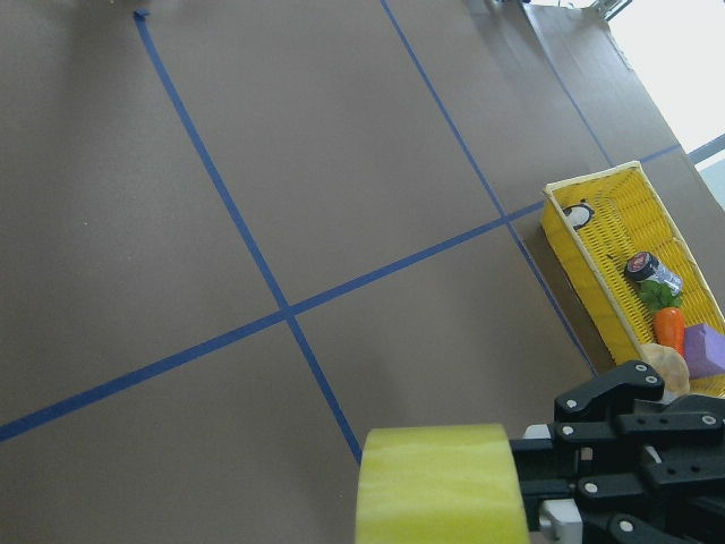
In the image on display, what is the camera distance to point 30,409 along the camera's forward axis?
0.364 m

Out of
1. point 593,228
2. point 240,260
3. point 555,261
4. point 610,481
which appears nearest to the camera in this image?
point 610,481

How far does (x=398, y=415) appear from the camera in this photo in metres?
0.526

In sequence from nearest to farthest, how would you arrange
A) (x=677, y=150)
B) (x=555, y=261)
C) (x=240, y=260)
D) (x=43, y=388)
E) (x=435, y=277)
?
(x=43, y=388) → (x=240, y=260) → (x=435, y=277) → (x=555, y=261) → (x=677, y=150)

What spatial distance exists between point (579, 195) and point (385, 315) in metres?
0.437

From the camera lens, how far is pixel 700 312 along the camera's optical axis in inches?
33.85

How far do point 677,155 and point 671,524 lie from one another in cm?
122.9

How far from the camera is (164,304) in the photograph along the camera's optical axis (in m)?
0.443

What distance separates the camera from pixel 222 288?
1.566 feet

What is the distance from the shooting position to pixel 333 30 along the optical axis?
2.319 feet

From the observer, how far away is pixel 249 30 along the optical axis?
0.622m

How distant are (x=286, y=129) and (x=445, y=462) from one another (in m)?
0.487

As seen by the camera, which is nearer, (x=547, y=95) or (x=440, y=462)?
(x=440, y=462)

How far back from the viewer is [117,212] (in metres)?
0.452

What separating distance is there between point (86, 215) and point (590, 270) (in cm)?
61.1

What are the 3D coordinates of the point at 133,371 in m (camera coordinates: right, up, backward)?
(-0.179, -0.076, -0.410)

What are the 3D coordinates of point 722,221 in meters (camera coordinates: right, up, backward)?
(0.831, 0.122, -1.210)

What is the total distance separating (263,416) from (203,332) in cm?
8.9

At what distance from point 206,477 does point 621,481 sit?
30.6 cm

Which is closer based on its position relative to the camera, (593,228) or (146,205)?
(146,205)

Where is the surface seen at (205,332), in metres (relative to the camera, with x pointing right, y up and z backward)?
(-0.135, -0.050, -0.453)

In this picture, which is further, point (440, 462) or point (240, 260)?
point (240, 260)

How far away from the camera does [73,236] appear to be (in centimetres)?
42.4
